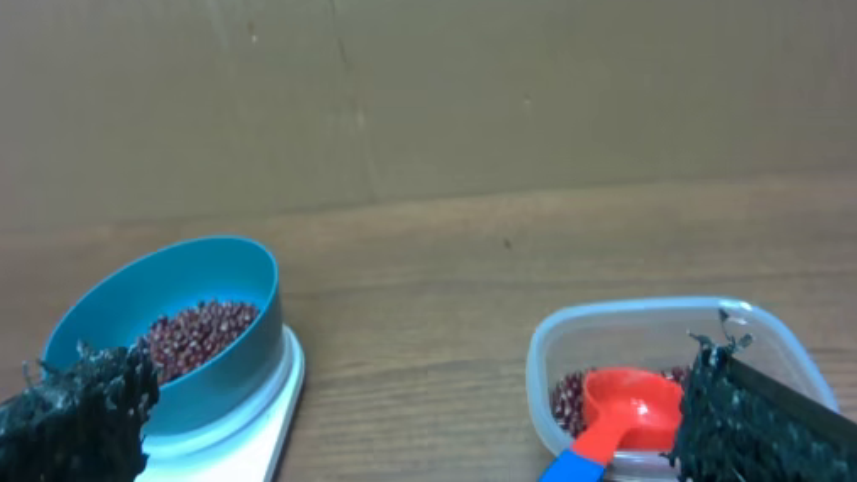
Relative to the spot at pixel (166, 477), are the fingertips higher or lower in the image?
higher
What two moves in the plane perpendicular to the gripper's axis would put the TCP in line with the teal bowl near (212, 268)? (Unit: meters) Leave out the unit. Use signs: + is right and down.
[-0.186, 0.200]
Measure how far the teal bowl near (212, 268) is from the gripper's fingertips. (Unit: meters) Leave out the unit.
0.425
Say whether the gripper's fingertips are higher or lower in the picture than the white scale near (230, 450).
higher
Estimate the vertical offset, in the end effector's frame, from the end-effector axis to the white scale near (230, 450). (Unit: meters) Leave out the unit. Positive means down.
0.258
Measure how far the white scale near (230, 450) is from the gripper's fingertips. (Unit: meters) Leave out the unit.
0.347
